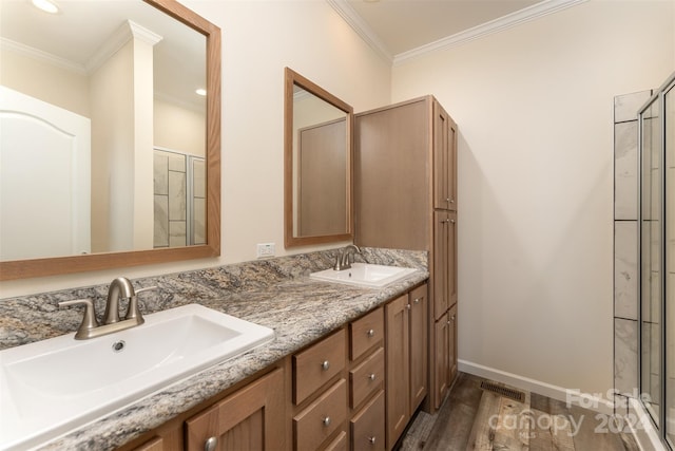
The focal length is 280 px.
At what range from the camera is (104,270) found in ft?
3.16

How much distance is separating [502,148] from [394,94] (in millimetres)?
1129

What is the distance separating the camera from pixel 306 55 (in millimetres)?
1779

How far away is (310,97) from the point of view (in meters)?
1.82

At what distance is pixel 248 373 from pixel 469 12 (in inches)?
107

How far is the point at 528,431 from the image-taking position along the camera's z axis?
1682 mm

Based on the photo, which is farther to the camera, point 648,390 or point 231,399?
point 648,390

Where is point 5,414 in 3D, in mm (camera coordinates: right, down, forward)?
(-608, 346, 519)

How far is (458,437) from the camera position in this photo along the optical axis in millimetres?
1649

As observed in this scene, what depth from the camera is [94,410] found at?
492 millimetres

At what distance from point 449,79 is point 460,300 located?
74.4 inches

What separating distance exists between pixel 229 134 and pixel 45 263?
81 cm

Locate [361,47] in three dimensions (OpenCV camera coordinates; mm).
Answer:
(193, -1452, 2309)

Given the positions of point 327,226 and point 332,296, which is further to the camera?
point 327,226

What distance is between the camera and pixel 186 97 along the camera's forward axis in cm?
119

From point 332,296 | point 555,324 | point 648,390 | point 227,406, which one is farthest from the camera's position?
point 555,324

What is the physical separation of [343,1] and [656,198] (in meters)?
2.32

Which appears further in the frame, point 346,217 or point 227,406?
point 346,217

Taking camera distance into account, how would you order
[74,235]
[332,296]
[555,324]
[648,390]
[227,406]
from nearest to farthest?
[227,406] → [74,235] → [332,296] → [648,390] → [555,324]

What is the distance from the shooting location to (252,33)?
1.44m

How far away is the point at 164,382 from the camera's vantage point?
0.59m

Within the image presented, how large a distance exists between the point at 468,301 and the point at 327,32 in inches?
91.1

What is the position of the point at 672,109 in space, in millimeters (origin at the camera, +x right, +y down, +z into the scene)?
(1757, -609, 1486)
